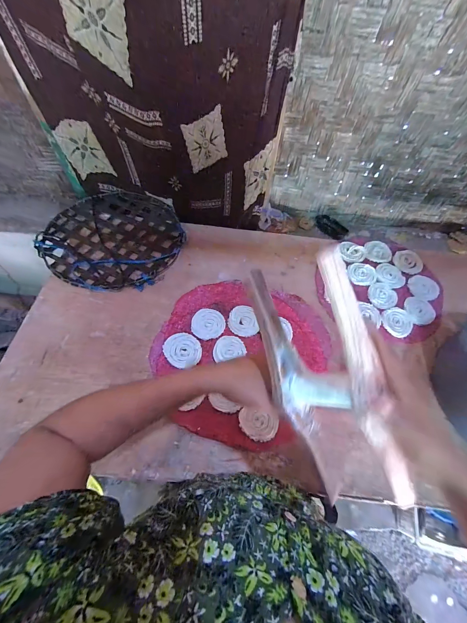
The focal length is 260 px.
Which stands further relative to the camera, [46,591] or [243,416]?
[243,416]

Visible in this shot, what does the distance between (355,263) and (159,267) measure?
54.5 cm

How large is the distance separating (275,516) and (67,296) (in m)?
0.605

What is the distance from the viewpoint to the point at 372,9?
51.4 centimetres

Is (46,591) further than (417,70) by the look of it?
No

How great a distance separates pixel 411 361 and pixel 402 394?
0.294 feet

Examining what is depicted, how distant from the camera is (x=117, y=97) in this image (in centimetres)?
57.2

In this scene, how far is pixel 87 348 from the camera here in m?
0.573

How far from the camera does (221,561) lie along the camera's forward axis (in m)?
0.217

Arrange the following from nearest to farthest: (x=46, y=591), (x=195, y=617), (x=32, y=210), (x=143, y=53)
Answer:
1. (x=46, y=591)
2. (x=195, y=617)
3. (x=143, y=53)
4. (x=32, y=210)

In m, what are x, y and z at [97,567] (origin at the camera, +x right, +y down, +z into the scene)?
(-0.094, 0.176, 0.180)

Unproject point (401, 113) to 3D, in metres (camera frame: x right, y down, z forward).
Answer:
(0.428, -0.502, 0.663)

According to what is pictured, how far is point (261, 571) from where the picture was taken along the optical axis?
0.716 ft

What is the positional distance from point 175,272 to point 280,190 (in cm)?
48.0

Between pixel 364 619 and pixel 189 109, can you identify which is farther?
pixel 189 109

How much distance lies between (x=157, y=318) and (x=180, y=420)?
25.0cm

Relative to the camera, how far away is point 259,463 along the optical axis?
0.485 meters

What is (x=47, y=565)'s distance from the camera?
16.6 cm

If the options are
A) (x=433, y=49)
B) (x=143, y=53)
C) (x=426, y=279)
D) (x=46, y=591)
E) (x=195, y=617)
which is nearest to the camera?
(x=46, y=591)

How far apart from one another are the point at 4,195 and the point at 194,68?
0.907 meters

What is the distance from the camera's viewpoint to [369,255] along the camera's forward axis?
757mm

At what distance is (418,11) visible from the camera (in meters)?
0.509

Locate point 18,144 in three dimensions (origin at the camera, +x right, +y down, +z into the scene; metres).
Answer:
(-0.699, -0.545, 0.850)
